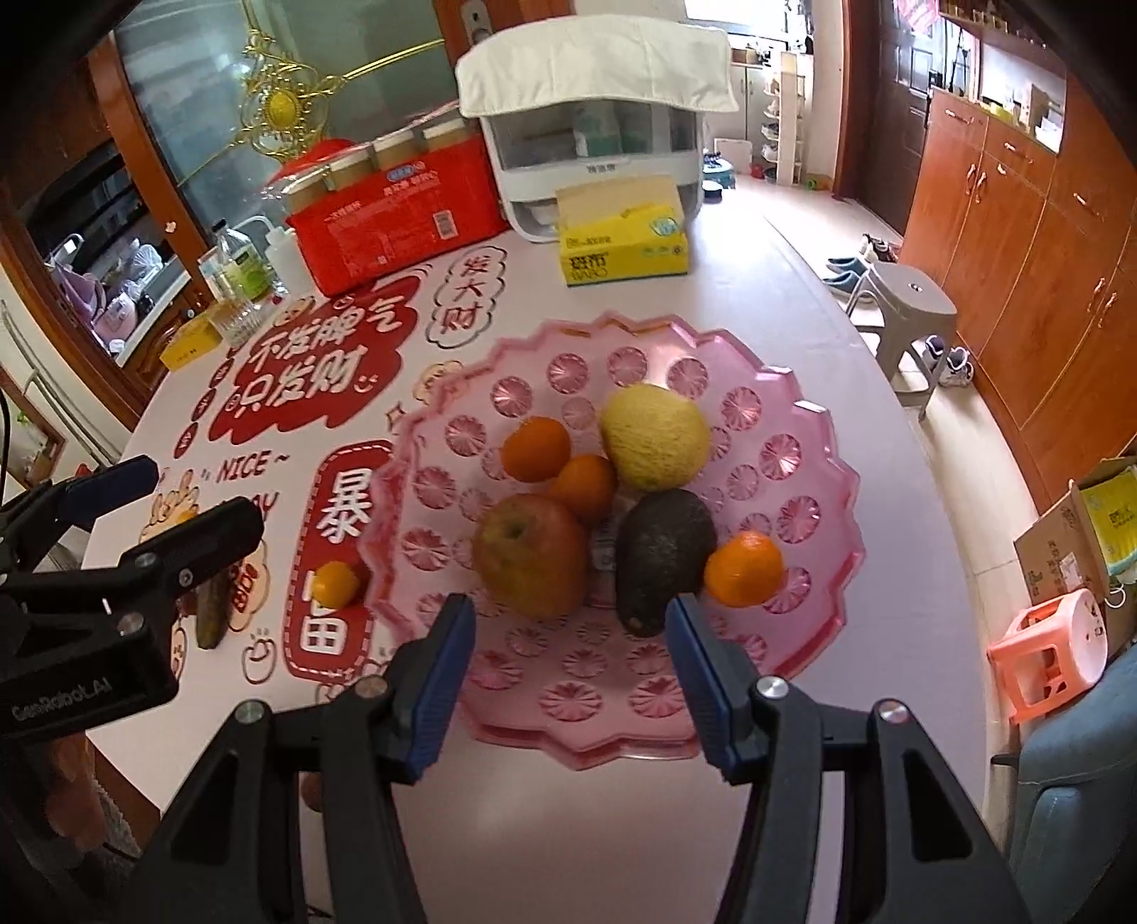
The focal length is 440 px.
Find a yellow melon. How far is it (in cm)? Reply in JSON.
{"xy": [656, 436], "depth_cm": 22.5}
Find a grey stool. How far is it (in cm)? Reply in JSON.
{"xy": [910, 299], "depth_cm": 82.6}
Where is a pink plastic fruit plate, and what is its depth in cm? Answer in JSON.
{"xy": [811, 455], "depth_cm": 22.5}
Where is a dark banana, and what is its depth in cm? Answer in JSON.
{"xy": [212, 608], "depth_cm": 27.2}
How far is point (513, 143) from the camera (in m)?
0.375
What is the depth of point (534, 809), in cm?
19.9
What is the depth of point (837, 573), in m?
0.182
